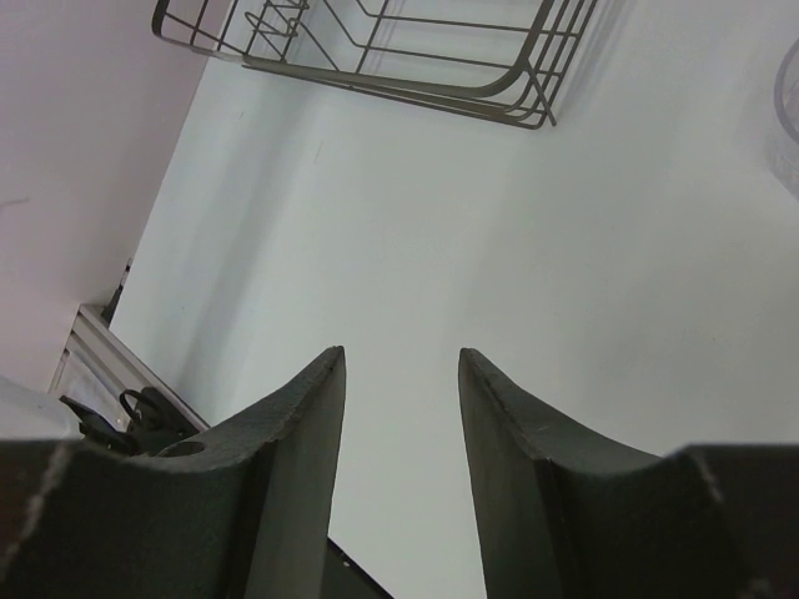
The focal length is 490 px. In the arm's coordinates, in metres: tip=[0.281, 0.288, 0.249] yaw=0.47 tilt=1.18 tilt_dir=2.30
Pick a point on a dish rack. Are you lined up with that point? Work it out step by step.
Dish rack: at (481, 59)
Going straight down, the gripper lands at: (575, 385)
Offset right in the picture ≈ -0.051 m
Offset up in the picture ≈ 0.270 m
Picture right, in the arm's axes = (cos(yaw), sin(yaw)) = (cos(0.47), sin(0.47)) = (0.892, 0.453)
Picture up, in the arm's axes = (-sin(yaw), cos(yaw)) = (-0.453, 0.892)
Move = offset right × picture right + offset up × picture up = -0.051 × (0.892, 0.453) + 0.270 × (-0.453, 0.892) = (-0.168, 0.218) m
New position = tip + move = (0.281, 0.288) + (-0.168, 0.218) = (0.113, 0.506) m
Length of the move = √((-0.168)² + 0.218²) = 0.275 m
Lined up (within 0.02 m)? 0.275 ≥ 0.02, so no
